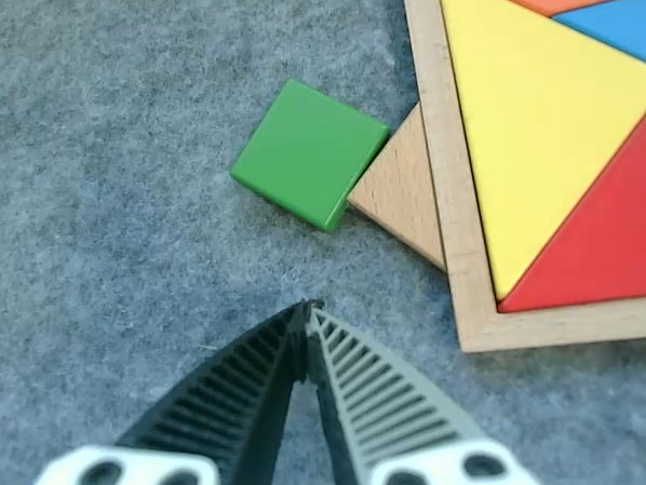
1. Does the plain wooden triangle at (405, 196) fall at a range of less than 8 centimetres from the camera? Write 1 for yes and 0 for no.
0
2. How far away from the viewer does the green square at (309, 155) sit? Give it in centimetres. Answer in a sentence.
The distance from the camera to the green square at (309, 155) is 14.5 centimetres.
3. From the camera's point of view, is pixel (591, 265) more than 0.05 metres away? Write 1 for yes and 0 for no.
1
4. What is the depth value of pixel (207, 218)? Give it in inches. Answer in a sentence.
From where the picture was taken, pixel (207, 218) is about 6.4 inches away.
